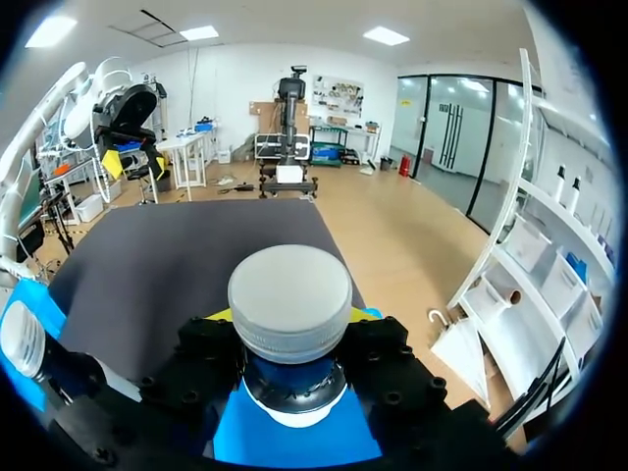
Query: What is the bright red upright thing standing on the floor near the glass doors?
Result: It looks like a fire extinguisher.
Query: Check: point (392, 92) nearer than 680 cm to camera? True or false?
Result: true
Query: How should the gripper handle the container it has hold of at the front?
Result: Grip it firmly around the body without squeezing too hard, and keep it upright in case the lid is loose.
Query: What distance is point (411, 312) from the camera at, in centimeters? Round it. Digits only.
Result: 114
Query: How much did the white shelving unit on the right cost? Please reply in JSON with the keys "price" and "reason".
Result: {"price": null, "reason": "The photo can't show what the shelving unit cost."}
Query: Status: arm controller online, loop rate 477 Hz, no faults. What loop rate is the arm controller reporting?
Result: The arm controller is reporting a loop rate of 477 Hz.
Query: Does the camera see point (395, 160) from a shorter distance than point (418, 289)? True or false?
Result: false
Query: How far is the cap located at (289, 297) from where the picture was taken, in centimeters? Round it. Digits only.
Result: 7
